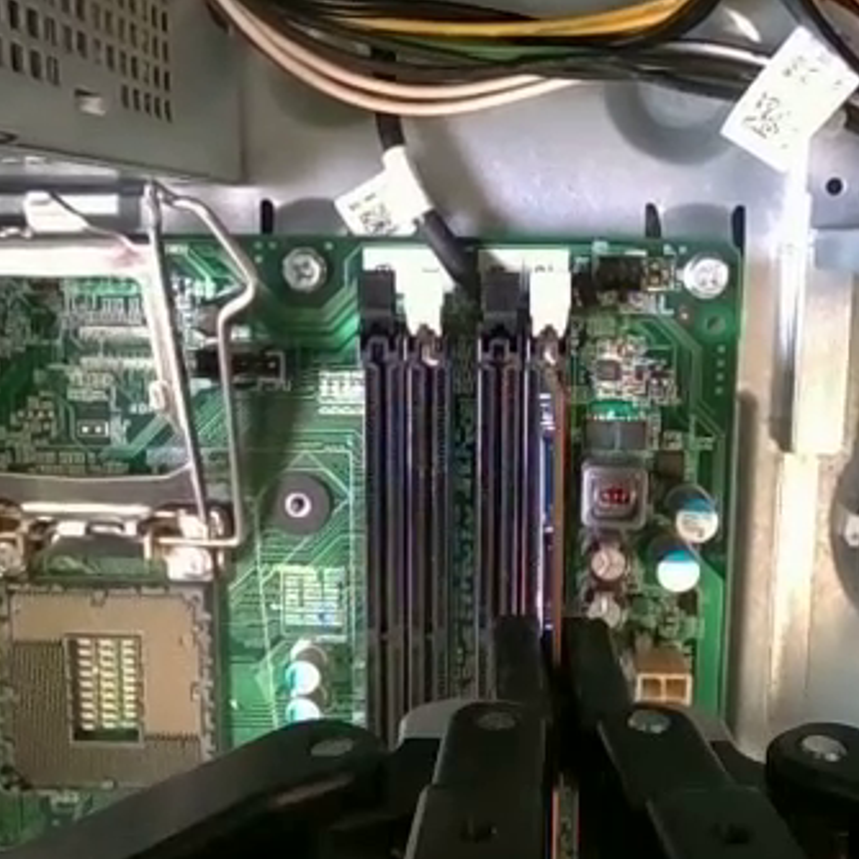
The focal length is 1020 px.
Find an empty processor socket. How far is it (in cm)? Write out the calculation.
Position in the image: (106, 682)
Endpoints: (4, 688), (207, 683)
Apparent span = √((207 − 4)² + (688 − 683)²) = 203 px
Physical span ≈ 3.9 cm
Distance = focal length × physical span / apparent span = 1020 × 3.9 / 203 = 19.6 cm
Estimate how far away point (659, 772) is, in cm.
10.6
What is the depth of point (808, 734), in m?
0.114
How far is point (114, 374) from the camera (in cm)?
18.6
